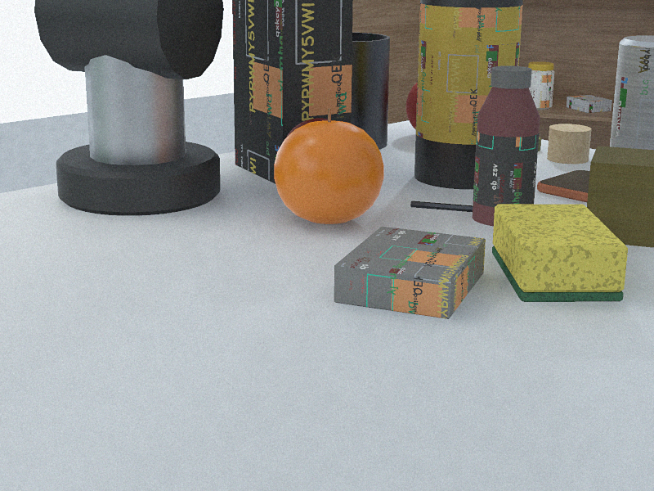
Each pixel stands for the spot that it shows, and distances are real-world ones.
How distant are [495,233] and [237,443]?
31.2 cm

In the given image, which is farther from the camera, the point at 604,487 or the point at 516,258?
the point at 516,258

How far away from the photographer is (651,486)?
432 mm

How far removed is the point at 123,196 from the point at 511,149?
0.301 m

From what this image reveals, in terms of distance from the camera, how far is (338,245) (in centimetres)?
74.4

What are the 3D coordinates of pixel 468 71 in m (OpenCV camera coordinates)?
(0.119, -0.147, 0.872)

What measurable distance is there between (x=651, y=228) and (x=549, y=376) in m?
0.252

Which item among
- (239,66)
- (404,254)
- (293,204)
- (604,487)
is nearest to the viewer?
(604,487)

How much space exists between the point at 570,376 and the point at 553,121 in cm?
223.8

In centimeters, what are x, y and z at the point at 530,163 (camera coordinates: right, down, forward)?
(15.5, -6.2, 78.5)

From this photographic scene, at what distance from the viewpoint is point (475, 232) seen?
779mm

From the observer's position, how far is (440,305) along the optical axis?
1.997 feet

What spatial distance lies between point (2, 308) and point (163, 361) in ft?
0.433

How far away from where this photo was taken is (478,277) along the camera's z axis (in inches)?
26.54

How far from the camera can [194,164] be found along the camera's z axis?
83.0 centimetres

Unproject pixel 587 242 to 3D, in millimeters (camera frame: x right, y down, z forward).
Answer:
(160, -2, 635)

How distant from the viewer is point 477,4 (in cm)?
85.5

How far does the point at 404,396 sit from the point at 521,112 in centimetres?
33.0

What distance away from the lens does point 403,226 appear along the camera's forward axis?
79.3 cm

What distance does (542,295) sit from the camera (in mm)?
636

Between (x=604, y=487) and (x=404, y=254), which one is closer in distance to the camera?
(x=604, y=487)

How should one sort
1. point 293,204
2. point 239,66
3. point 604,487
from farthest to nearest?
1. point 239,66
2. point 293,204
3. point 604,487
